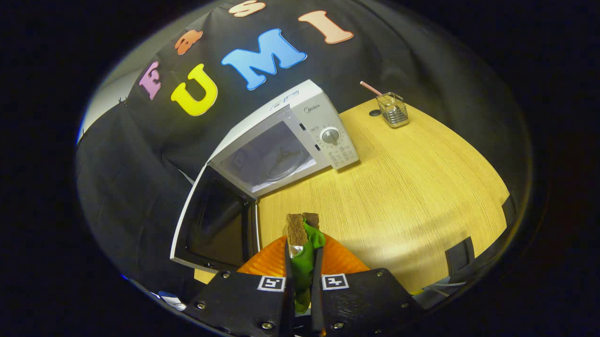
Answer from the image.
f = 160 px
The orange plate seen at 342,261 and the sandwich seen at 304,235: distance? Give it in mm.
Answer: around 41 millimetres
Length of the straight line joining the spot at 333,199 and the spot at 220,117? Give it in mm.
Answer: around 765 millimetres
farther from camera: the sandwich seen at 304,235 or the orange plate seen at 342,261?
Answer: the sandwich
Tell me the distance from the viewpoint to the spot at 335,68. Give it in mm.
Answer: around 557 millimetres
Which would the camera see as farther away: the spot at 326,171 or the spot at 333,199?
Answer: the spot at 326,171
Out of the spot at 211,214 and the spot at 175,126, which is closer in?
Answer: the spot at 211,214
